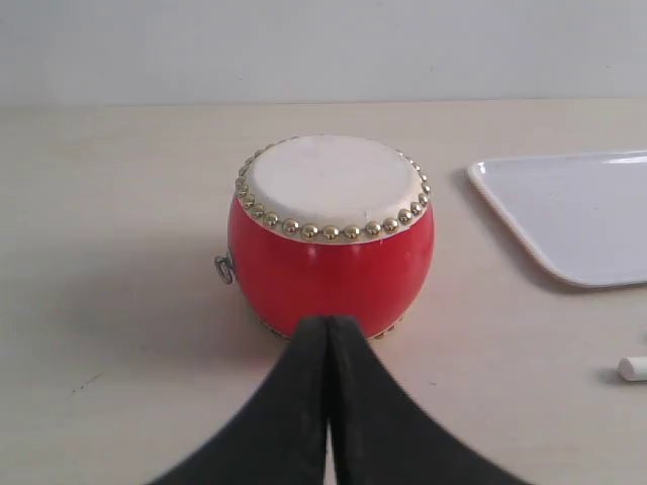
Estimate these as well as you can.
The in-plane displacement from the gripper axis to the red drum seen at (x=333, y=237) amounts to 0.5 cm to the right and 3.3 cm down.
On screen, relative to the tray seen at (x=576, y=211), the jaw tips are lower.
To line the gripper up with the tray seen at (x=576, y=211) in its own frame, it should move 23.6 cm to the right and 8.5 cm down.
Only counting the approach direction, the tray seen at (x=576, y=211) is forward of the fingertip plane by 34.0 cm.
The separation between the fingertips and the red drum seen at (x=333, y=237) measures 15.3 cm.
